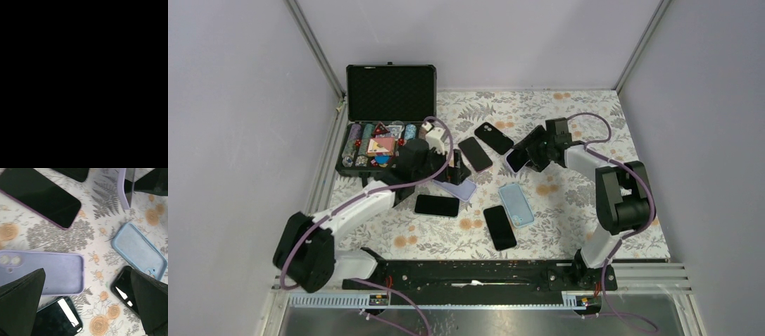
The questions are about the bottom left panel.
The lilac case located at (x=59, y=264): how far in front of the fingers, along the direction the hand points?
About 7.9 cm.
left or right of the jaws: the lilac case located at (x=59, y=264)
Left.
